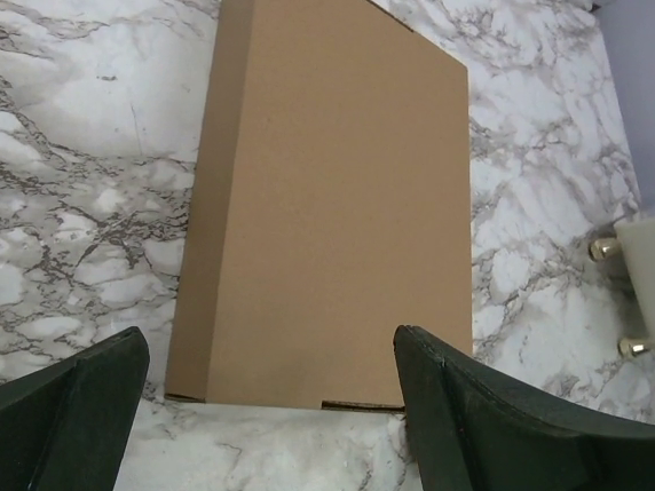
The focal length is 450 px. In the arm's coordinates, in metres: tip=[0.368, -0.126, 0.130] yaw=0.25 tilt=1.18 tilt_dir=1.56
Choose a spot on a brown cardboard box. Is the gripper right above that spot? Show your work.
Brown cardboard box: pixel (328, 235)
Going straight down, the gripper lands at: (202, 349)
Offset right in the picture ≈ 0.066 m
Offset up in the picture ≈ 0.063 m
Picture right, in the arm's axes = (cos(yaw), sin(yaw)) = (cos(0.25), sin(0.25)) = (0.969, 0.247)
Picture up, in the arm's axes = (-sin(yaw), cos(yaw)) = (-0.247, 0.969)
Move = offset right × picture right + offset up × picture up = 0.066 × (0.969, 0.247) + 0.063 × (-0.247, 0.969) = (0.048, 0.077) m
New position = tip + move = (0.368, -0.126) + (0.048, 0.077) = (0.416, -0.049) m
Distance to move = √(0.048² + 0.077²) = 0.091 m
Lined up (within 0.02 m)? 0.091 ≥ 0.02, so no
